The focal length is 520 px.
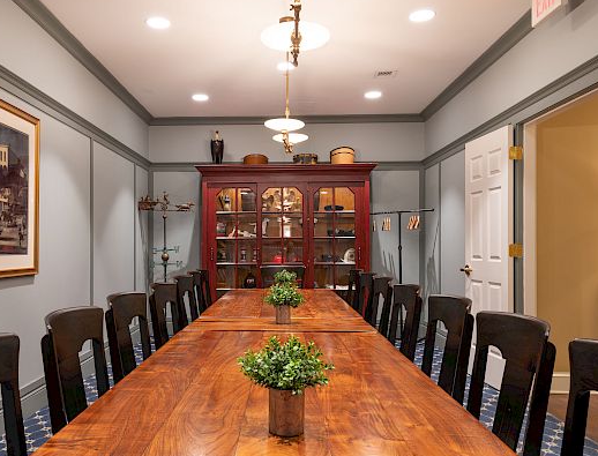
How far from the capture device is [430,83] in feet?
17.5

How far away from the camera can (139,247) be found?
6202 mm

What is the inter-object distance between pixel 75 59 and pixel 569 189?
13.4 ft

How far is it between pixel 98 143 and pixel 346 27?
2474 millimetres

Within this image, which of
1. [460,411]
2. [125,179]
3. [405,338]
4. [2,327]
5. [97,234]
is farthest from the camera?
[125,179]

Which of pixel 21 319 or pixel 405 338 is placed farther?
pixel 21 319

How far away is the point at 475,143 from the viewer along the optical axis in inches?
185

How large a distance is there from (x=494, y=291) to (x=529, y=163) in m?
1.04

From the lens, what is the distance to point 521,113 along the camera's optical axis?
397cm

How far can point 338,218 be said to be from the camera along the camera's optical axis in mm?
6258

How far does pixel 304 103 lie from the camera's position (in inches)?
237

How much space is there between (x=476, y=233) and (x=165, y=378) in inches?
145

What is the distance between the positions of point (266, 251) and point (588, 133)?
352cm

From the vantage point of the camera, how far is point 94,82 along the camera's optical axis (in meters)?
4.67

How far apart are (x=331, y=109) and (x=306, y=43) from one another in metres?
3.50

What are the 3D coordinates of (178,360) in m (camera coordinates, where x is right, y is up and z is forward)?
(-0.42, -0.46, 1.79)

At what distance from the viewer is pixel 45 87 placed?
12.2 ft

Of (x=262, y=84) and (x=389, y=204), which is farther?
(x=389, y=204)

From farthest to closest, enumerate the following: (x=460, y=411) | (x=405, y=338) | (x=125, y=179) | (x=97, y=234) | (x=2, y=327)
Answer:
1. (x=125, y=179)
2. (x=97, y=234)
3. (x=2, y=327)
4. (x=405, y=338)
5. (x=460, y=411)

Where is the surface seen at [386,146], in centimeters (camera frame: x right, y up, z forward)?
(109, 103, 664)

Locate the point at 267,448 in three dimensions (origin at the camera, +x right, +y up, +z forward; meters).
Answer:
(-0.06, -0.43, 1.01)

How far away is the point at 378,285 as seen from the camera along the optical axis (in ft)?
12.0

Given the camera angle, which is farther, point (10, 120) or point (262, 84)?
point (262, 84)
